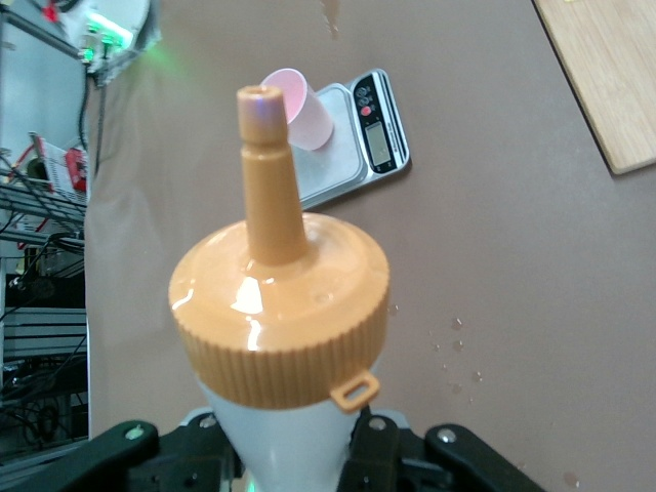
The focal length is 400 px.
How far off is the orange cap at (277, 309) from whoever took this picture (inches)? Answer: 3.0 inches
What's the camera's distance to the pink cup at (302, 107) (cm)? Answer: 43.2 centimeters
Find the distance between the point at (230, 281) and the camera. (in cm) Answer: 8.1 centimeters
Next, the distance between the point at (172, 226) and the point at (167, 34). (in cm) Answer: 41.7 centimeters
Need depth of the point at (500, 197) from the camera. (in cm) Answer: 43.0 centimeters
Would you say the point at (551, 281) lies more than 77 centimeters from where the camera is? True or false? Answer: false
